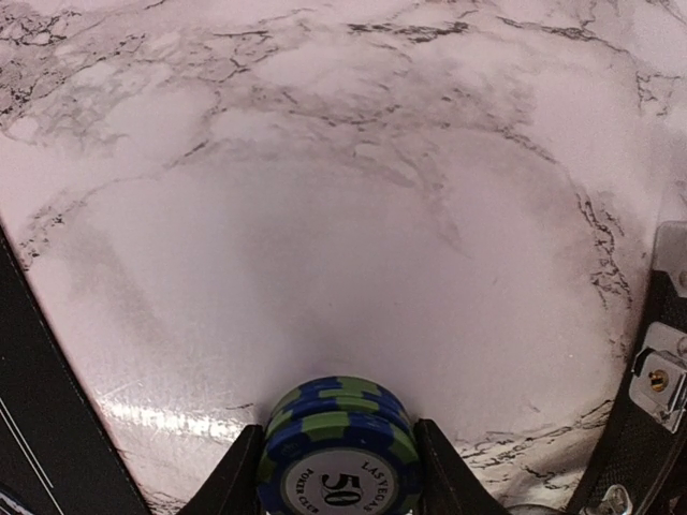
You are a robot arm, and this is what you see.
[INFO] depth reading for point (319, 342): 9.0 cm
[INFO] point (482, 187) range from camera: 8.4 cm
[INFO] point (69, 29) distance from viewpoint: 7.5 cm
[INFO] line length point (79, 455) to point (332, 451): 9.4 cm
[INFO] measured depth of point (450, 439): 9.5 cm
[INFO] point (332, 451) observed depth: 7.3 cm
